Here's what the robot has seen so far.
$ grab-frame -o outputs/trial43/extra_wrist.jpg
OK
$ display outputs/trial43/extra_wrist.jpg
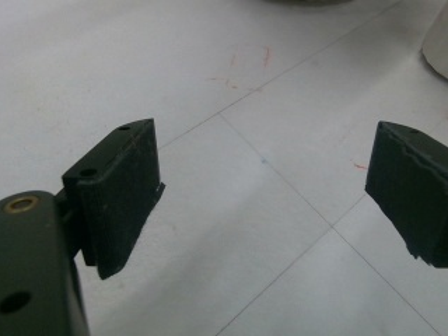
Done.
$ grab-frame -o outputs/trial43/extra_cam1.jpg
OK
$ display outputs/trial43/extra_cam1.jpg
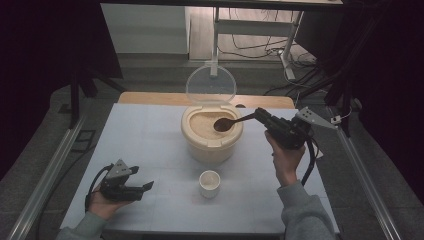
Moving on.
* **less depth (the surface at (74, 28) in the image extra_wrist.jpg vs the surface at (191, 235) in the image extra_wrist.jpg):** the surface at (191, 235) in the image extra_wrist.jpg
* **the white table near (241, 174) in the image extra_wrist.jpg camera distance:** 0.165 m
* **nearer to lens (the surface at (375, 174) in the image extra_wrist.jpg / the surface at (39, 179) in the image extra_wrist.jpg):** the surface at (375, 174) in the image extra_wrist.jpg
